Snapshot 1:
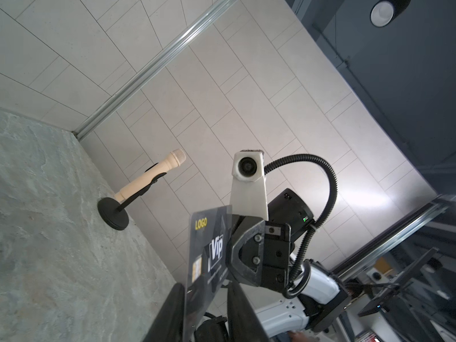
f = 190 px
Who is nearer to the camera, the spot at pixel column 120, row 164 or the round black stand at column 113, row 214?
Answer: The round black stand at column 113, row 214.
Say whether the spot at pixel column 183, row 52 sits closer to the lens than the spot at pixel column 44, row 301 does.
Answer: No.
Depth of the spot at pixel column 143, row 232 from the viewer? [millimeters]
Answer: 722mm.
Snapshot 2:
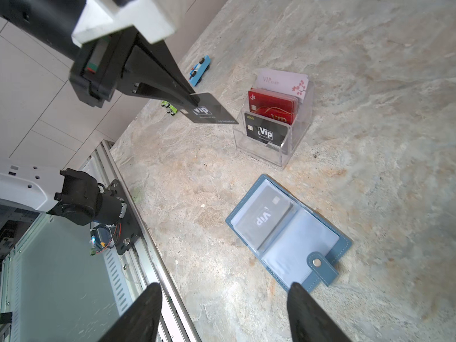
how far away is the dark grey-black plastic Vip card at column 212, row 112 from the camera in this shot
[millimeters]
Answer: 227mm.
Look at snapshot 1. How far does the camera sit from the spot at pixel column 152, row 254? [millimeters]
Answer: 644mm.
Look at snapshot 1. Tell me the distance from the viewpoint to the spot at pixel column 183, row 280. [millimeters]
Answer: 725mm.
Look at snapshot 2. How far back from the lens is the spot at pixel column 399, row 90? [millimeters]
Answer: 302mm.
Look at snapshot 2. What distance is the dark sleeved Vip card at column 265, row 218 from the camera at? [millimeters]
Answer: 302mm.
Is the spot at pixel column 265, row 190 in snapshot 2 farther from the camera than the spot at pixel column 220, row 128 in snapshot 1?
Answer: No.
